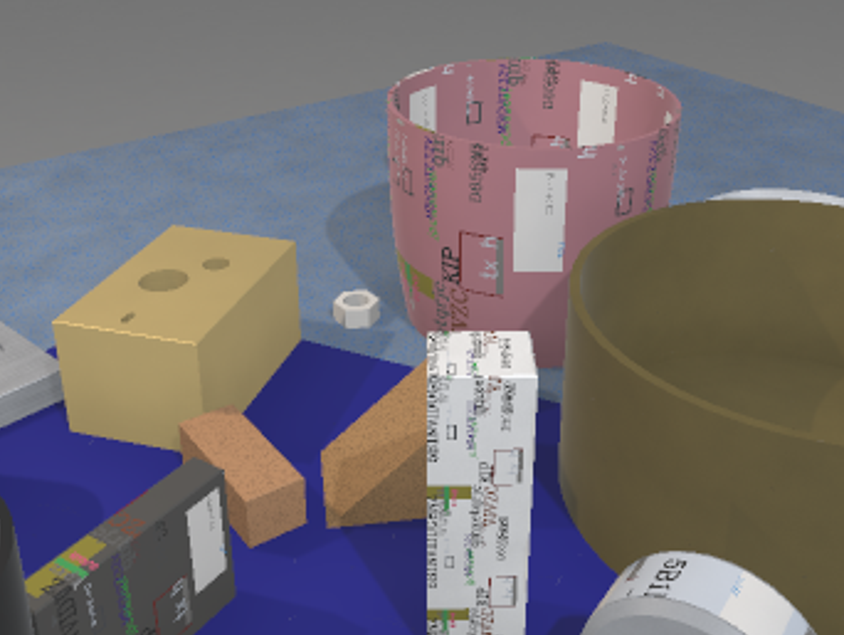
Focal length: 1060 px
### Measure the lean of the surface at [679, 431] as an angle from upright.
0°

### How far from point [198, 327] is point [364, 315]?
152 mm

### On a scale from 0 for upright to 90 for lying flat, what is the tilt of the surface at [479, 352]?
90°

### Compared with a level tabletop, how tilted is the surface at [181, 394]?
90°

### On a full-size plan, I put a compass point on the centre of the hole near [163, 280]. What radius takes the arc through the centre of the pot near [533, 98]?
232 mm

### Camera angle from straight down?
60°

